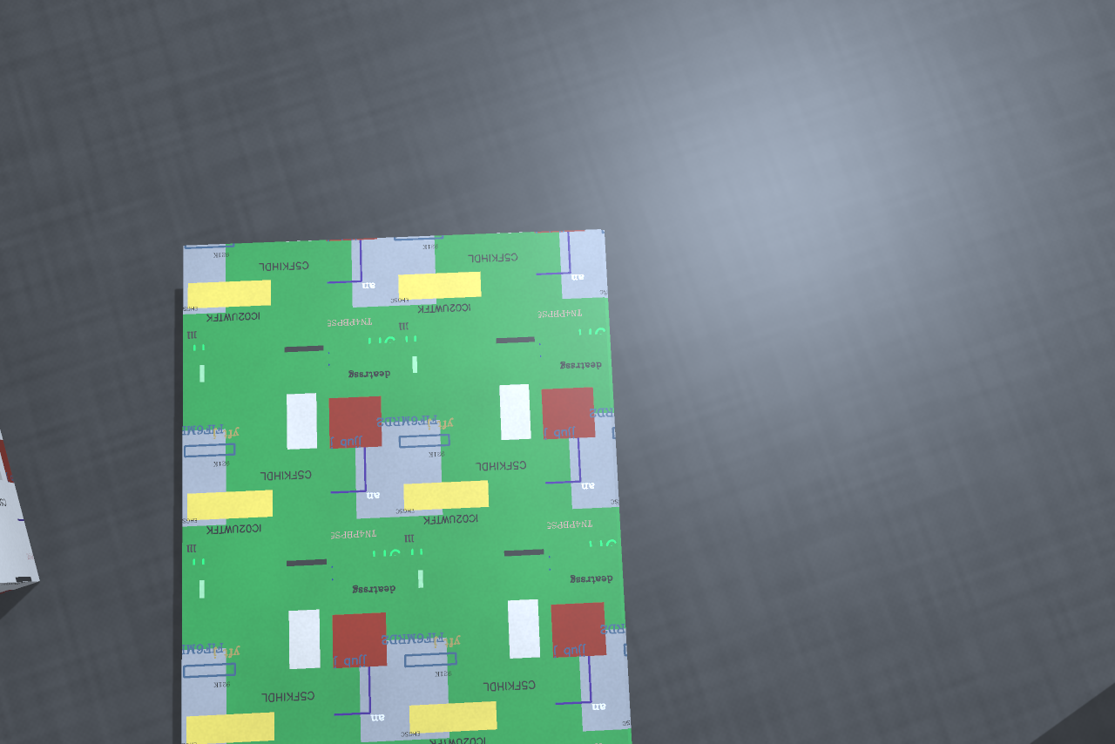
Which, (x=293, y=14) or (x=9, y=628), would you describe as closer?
(x=9, y=628)

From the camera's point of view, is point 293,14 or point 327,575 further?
point 293,14

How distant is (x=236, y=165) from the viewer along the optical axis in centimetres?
36.4

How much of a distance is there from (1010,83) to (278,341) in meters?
0.24

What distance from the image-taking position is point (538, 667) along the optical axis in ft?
1.05

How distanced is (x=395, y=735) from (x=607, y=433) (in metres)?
0.10

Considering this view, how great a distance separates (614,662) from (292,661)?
87 mm

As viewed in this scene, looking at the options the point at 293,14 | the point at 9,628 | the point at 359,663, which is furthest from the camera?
the point at 293,14

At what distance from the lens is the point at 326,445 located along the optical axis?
0.33m

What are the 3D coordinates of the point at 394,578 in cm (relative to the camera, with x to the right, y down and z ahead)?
(-4.5, 5.6, 32.3)

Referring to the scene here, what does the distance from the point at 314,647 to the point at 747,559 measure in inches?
4.97

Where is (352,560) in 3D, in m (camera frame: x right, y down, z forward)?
(-0.056, 0.051, 0.324)

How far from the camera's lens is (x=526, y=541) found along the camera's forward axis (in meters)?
0.33

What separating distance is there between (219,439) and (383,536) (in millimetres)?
53

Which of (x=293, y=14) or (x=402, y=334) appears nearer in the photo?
(x=402, y=334)

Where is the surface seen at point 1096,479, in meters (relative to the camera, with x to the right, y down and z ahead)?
(0.161, 0.032, 0.354)

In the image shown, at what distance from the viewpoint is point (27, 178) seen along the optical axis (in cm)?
36.3

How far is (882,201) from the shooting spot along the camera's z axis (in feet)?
1.20

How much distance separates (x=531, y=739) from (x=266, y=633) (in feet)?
0.25

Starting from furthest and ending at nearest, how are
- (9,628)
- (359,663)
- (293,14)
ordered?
1. (293,14)
2. (9,628)
3. (359,663)

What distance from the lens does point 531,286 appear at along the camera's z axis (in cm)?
33.7

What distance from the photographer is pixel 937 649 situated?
0.34 metres

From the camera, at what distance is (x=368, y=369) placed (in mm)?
332
